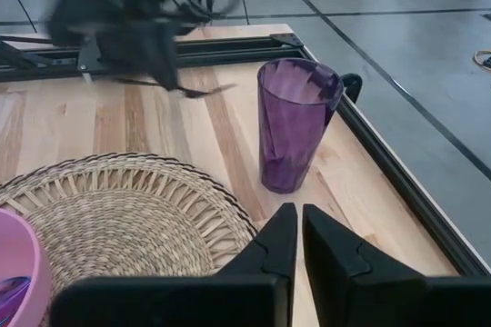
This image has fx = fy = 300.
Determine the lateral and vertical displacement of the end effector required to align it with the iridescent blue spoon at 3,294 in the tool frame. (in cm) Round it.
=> Left: 24 centimeters / down: 14 centimeters
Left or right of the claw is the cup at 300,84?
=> Right
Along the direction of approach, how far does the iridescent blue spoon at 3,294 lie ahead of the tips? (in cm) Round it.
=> Around 10 centimeters
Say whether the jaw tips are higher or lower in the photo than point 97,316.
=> Higher
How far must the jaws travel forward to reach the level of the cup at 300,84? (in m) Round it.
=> Around 0.25 meters
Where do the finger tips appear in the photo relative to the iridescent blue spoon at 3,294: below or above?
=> Above
